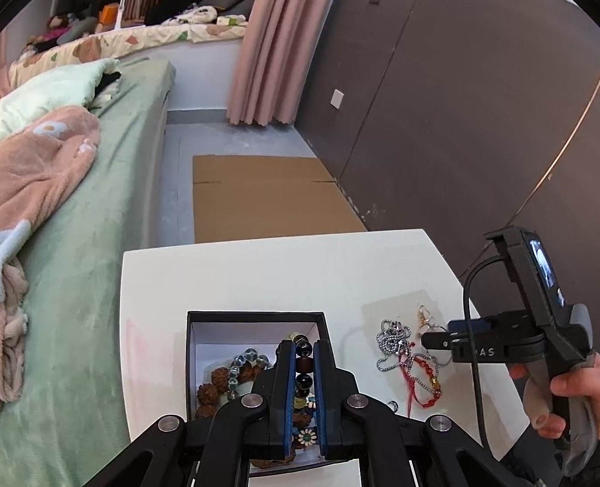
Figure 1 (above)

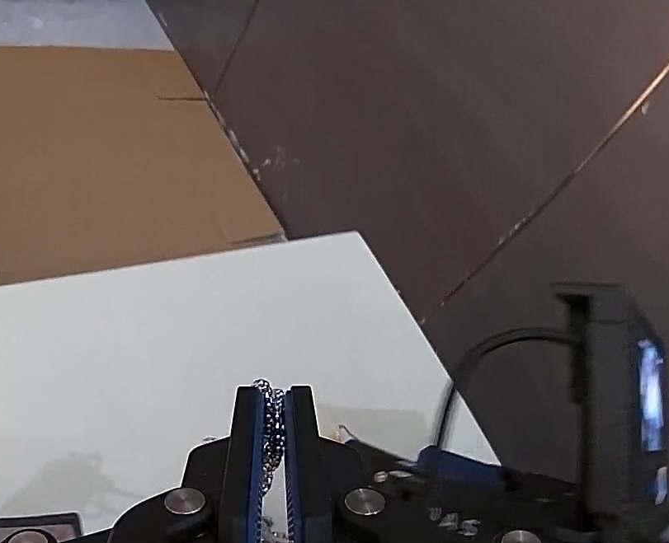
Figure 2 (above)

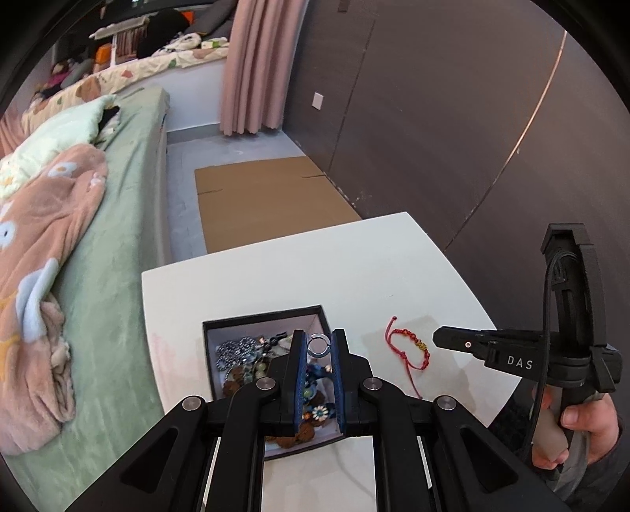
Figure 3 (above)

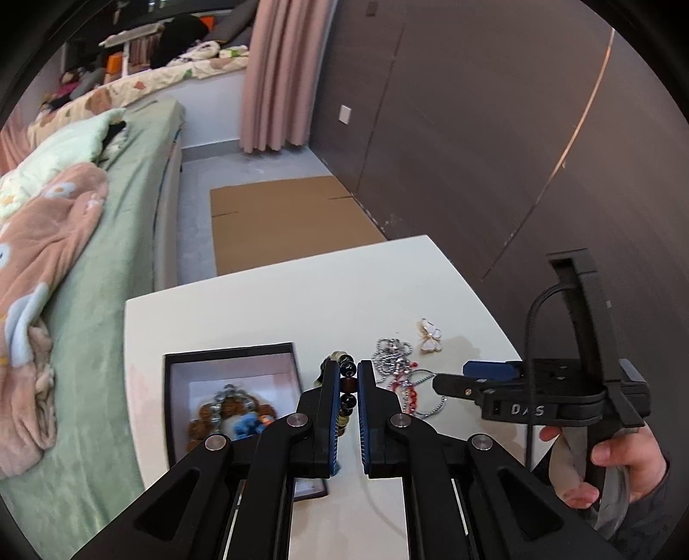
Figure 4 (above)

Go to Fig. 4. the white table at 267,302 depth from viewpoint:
28.4 cm.
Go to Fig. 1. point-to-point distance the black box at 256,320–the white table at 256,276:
9.5 cm.
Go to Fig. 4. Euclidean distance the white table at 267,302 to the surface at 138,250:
28.2 cm.
